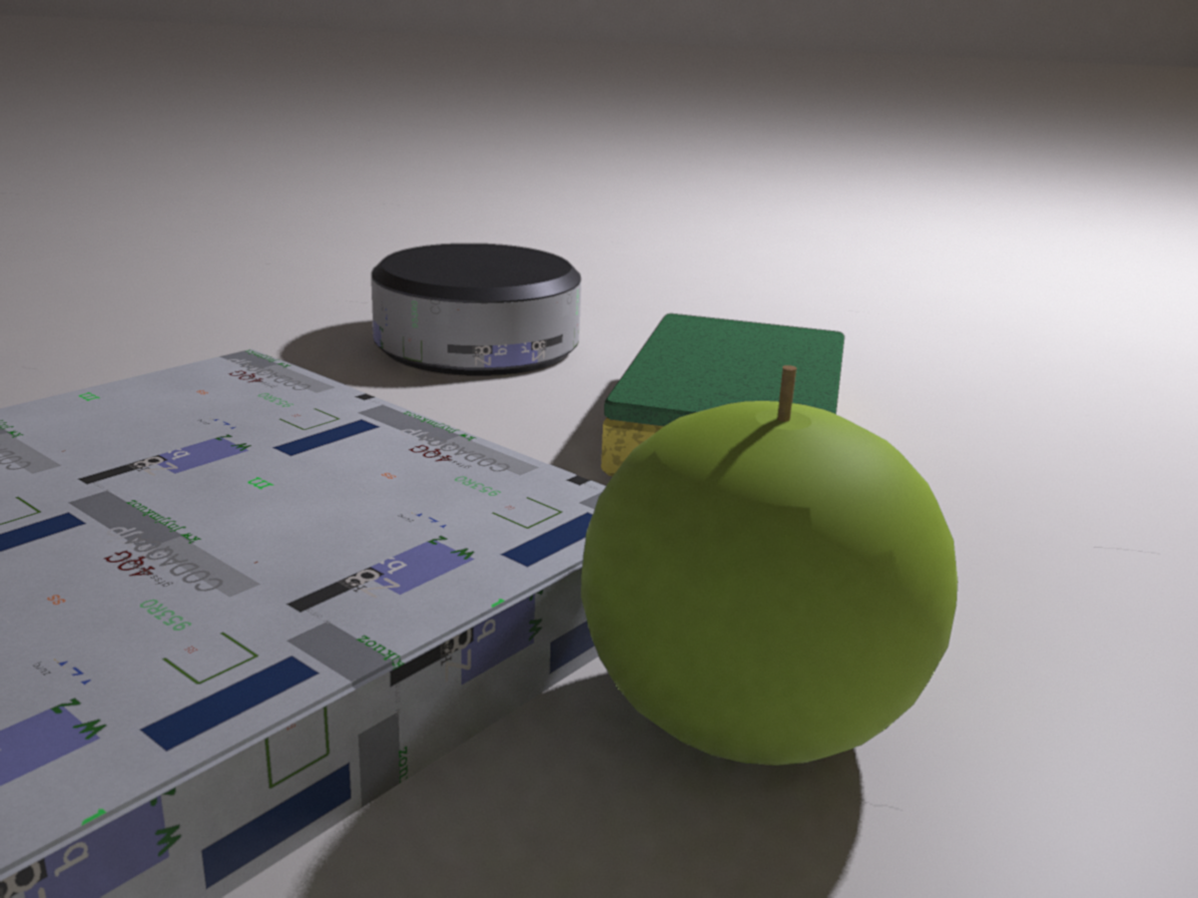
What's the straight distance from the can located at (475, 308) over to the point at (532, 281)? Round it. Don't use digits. Three centimetres.
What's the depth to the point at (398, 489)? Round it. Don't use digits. Twenty-six centimetres.
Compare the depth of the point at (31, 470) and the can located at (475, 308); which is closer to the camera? The point at (31, 470).
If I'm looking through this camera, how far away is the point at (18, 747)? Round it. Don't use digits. Seventeen centimetres.
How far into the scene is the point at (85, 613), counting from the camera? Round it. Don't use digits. Twenty-one centimetres.
